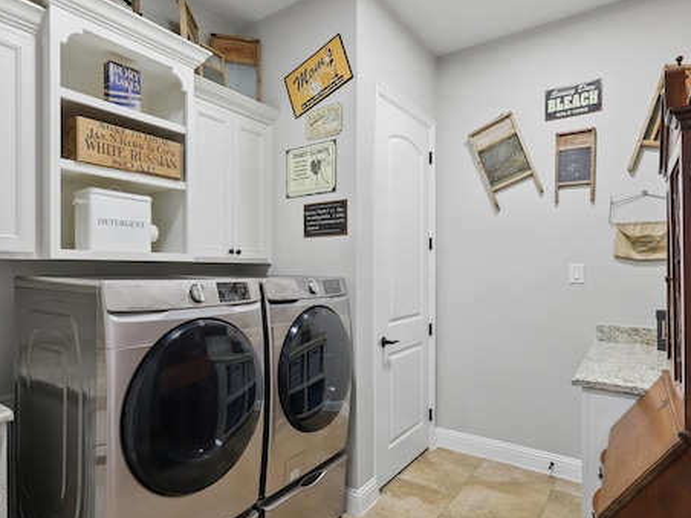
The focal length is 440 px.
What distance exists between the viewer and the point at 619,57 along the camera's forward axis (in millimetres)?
2680

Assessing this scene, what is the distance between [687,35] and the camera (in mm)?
2542

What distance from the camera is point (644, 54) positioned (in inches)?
103

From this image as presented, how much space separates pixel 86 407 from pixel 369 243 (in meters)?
1.52

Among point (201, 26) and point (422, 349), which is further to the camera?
point (422, 349)

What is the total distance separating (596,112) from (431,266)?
51.0 inches

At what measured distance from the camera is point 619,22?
2.69 metres

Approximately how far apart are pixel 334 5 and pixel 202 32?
2.57ft

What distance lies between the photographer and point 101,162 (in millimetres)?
1673

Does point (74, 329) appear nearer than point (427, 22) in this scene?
Yes

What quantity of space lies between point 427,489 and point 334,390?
3.27 feet

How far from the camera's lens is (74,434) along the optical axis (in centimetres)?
124

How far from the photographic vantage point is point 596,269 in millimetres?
2713

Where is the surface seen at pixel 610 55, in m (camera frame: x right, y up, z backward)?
(1.49, 1.15, -2.70)

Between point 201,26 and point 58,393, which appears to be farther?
point 201,26

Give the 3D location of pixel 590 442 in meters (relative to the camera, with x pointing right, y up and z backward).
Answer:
(0.84, -0.64, -1.59)

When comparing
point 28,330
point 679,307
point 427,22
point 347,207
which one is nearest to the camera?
point 679,307

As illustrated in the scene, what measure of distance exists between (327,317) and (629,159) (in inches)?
76.4

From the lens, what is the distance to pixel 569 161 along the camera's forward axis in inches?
110

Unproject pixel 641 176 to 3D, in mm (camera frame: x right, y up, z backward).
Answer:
(1613, 449, -2617)

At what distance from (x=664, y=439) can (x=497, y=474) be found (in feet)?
6.25

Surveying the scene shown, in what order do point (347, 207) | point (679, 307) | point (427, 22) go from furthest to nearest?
point (427, 22), point (347, 207), point (679, 307)

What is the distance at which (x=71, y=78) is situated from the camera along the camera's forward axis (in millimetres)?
1905
